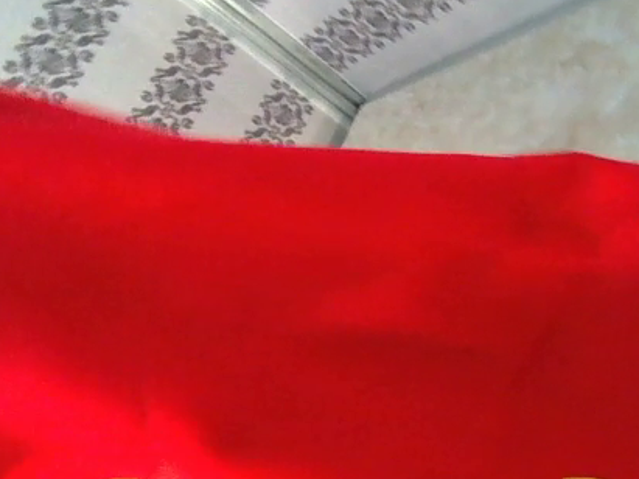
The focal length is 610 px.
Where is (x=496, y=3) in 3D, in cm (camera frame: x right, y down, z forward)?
(18.0, -23.8, 62.5)

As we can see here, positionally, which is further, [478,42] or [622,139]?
[478,42]

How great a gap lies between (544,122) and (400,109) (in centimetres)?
25.6

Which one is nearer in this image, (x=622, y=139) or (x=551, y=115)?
(x=622, y=139)

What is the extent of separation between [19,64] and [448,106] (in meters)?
0.468

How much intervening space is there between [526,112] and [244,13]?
436mm

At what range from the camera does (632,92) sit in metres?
0.427

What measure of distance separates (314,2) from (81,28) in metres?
0.272

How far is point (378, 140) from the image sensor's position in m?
0.726

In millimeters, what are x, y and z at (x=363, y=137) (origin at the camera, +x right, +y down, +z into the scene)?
(55, -126, 771)

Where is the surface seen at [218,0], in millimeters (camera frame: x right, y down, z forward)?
(-126, -299, 793)

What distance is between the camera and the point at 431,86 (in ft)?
2.254

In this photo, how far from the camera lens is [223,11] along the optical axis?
799mm

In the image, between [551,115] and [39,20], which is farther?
[39,20]

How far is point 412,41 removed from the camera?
28.79 inches

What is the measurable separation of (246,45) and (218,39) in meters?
0.037

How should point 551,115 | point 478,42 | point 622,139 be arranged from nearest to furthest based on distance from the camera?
1. point 622,139
2. point 551,115
3. point 478,42

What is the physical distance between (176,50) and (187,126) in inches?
3.71

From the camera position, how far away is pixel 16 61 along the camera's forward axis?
69.2cm

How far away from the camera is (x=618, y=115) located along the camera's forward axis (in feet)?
1.397

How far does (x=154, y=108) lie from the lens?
30.15 inches

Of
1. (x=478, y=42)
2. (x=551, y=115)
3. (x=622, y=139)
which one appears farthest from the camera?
(x=478, y=42)

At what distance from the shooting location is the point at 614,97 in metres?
0.437
